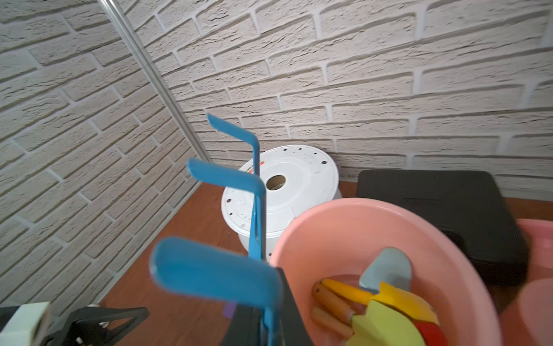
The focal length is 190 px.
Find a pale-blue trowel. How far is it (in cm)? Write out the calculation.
Position in the image: (388, 269)
Opposite edges: (364, 271), (411, 268)
Span in pixels = sqrt((411 - 364)^2 + (271 - 268)^2) = 47 px
True span: about 7.0 cm
Depth = focal length * true span / span in pixels = 190 * 7.0 / 47 = 28.3 cm
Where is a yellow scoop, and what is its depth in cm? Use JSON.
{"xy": [394, 297], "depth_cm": 25.5}
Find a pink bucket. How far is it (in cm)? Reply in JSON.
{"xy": [337, 237], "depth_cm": 32.1}
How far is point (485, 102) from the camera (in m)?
0.349
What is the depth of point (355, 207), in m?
0.293
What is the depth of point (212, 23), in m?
0.504
